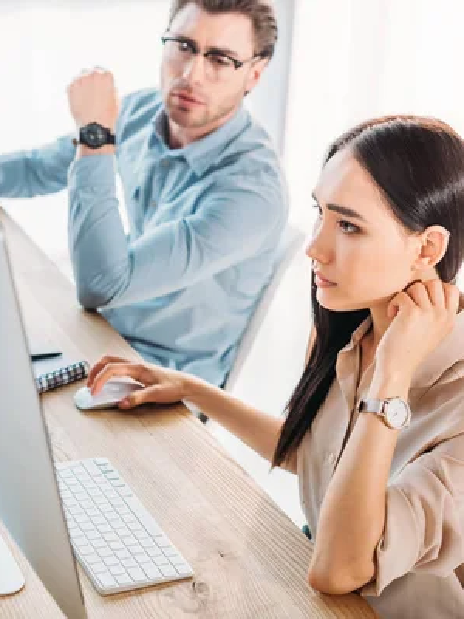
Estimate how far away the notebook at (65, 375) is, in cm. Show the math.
Opposite edges: (35, 385), (88, 365)
Actual size ≈ 9.0 cm
Size in pixels = √((88 − 35)² + (385 − 365)²) = 57 px
Focal length ≈ 1090 px
Distance = focal length × actual size ÷ size in pixels = 1090 × 9.0 ÷ 57 = 172.1 cm
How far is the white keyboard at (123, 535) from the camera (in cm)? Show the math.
Opposite edges: (57, 463), (150, 586)
Actual size ≈ 18.9 cm
Size in pixels = √((150 − 57)² + (586 − 463)²) = 154 px
Distance = focal length × actual size ÷ size in pixels = 1090 × 18.9 ÷ 154 = 133.8 cm
